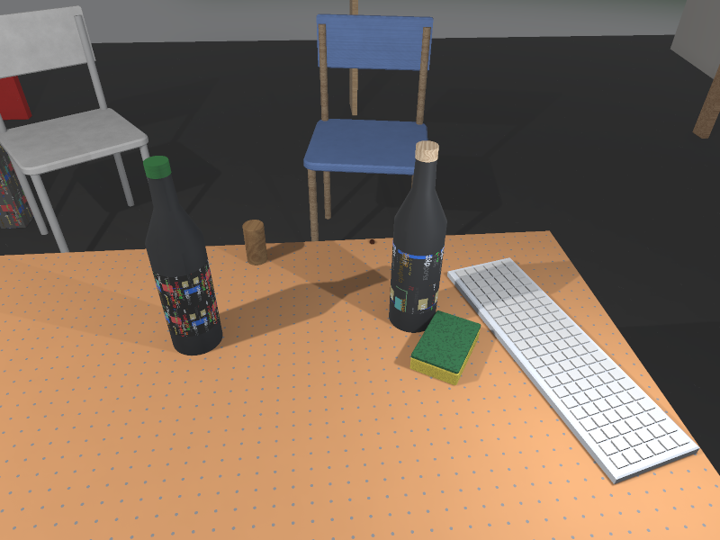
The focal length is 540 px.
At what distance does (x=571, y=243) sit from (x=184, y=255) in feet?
6.397

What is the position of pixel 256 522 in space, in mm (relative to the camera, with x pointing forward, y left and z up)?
(604, 116, -285)

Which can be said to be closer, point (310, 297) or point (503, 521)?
point (503, 521)

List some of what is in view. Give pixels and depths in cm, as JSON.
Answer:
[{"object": "sponge", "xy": [445, 347], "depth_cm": 78.4}, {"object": "keyboard", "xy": [573, 373], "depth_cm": 76.5}, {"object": "cylinder", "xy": [255, 242], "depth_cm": 96.1}, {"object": "bottle", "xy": [418, 247], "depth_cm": 75.3}]

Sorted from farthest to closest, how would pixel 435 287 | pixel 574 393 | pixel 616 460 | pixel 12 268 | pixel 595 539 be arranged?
pixel 12 268 > pixel 435 287 > pixel 574 393 > pixel 616 460 > pixel 595 539

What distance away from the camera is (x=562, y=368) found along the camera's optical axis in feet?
2.539

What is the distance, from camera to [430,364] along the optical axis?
76.6 cm

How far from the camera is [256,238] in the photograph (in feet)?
3.141

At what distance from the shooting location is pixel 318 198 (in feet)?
8.458

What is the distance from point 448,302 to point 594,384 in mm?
262

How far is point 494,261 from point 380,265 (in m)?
0.210

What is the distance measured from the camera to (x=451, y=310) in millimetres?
897

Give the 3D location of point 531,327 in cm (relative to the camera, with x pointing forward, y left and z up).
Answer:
(84.3, -27.0, -9.0)

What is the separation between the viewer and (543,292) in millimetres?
916

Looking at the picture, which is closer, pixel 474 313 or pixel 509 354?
pixel 509 354

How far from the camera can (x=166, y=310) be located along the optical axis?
0.764 metres

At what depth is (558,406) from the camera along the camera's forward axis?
0.722m

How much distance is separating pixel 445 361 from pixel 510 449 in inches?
5.70
